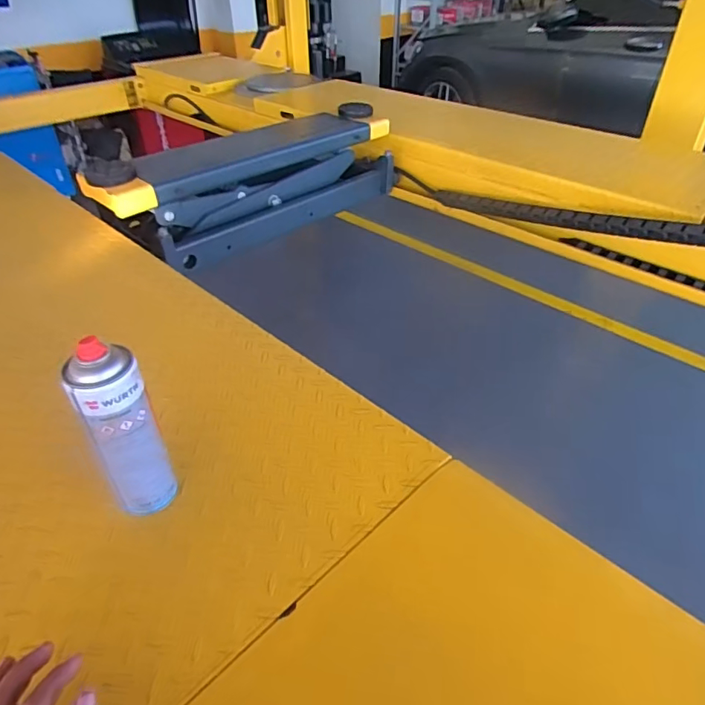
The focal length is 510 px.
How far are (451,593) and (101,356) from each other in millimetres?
396

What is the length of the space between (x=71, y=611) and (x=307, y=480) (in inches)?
10.41

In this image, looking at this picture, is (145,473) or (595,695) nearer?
(595,695)

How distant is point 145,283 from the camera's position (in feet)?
3.102

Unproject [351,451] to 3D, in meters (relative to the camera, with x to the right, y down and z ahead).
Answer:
(-0.001, 0.124, 0.636)

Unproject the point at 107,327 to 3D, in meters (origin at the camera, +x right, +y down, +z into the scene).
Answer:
(-0.415, -0.042, 0.857)

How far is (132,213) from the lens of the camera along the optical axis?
118.4 cm

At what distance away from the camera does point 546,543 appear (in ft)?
1.686

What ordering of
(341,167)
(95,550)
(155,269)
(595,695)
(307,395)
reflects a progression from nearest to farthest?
(595,695)
(95,550)
(307,395)
(155,269)
(341,167)

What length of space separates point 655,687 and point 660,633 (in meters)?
0.042

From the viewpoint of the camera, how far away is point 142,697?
1.400 ft

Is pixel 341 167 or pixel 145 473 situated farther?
pixel 341 167

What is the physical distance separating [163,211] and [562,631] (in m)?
1.177

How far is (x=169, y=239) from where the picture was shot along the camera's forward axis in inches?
46.49

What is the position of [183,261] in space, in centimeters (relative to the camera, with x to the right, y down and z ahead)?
(-42.3, -22.8, 126.4)

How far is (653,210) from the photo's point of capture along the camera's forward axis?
124.3cm

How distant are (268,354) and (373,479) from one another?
0.282 m

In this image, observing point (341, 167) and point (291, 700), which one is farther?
point (341, 167)

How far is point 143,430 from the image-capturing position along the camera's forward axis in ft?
1.650

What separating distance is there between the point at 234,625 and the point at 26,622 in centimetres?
19.9

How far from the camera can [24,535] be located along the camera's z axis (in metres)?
0.548

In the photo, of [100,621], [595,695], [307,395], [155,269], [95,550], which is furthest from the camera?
[155,269]

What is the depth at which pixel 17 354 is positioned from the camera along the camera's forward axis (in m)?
0.797
